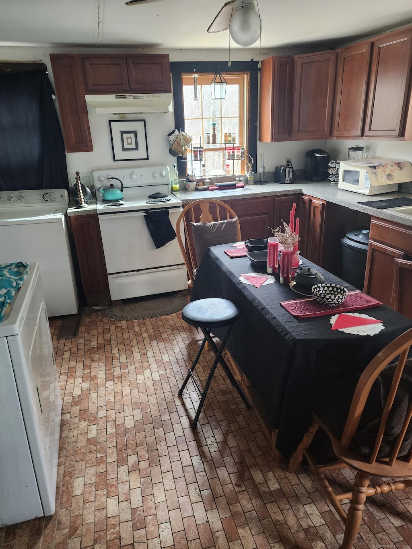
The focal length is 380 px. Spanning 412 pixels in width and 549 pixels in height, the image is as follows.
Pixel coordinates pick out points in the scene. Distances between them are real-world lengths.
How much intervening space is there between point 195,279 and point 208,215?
0.57 meters

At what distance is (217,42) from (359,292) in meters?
2.80

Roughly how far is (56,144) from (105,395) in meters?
2.48

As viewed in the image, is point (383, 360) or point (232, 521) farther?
point (232, 521)

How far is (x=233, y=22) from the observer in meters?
1.72

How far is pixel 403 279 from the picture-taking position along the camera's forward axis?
8.82 ft

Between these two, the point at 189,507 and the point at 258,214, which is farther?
the point at 258,214

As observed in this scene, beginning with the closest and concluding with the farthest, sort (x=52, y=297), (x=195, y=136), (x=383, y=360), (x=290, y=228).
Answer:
(x=383, y=360) → (x=290, y=228) → (x=52, y=297) → (x=195, y=136)

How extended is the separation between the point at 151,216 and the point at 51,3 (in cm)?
165

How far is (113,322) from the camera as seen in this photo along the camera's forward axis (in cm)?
329

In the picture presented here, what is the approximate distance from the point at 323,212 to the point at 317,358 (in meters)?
2.39

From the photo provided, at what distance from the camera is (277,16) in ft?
8.92

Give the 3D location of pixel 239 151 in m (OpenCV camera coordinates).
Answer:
(0.38, -1.38, 4.23)

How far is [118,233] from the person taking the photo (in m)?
3.40

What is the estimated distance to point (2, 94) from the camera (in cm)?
335

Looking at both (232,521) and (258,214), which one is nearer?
(232,521)

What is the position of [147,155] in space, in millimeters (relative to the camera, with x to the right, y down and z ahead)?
(-610, -1241, 3936)

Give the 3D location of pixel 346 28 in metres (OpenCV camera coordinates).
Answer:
(1.18, -2.08, 3.18)

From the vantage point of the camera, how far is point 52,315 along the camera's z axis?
3373 millimetres

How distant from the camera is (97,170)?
12.3 ft

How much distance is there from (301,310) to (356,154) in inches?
111

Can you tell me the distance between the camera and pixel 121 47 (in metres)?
3.50

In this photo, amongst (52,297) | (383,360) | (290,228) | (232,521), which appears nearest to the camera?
(383,360)
